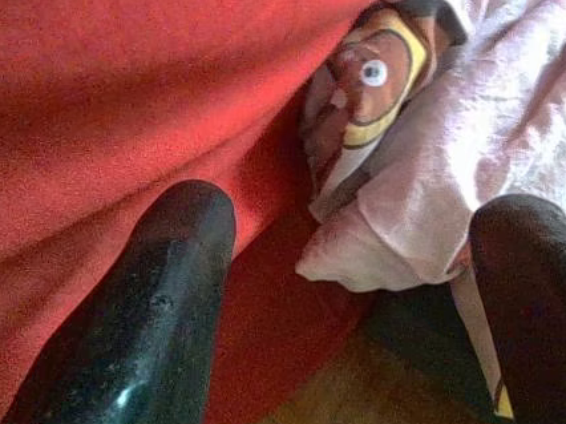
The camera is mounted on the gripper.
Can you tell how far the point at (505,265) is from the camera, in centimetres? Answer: 8.8 centimetres
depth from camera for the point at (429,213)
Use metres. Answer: 0.274 metres
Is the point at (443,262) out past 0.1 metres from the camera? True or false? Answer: true
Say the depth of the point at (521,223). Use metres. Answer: 0.086 metres
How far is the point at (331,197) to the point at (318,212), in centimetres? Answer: 2.8 centimetres
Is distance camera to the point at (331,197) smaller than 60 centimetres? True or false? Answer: true
